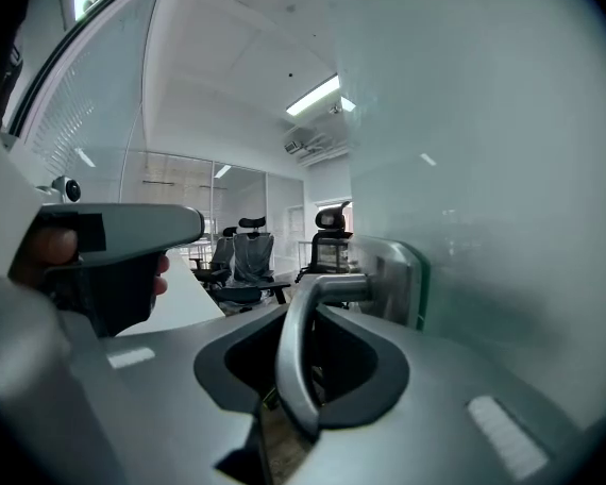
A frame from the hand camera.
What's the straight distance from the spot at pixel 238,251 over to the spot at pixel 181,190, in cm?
Approximately 187.2 cm.
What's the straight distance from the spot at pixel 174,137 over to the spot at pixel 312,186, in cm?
Approximately 361.5 cm.
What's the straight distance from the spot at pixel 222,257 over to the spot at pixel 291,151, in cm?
Approximately 321.9 cm.
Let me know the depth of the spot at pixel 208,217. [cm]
Approximately 284.0 cm.
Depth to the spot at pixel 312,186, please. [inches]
Approximately 181.3 in.
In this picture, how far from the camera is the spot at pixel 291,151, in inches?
Approximately 155.5 in.
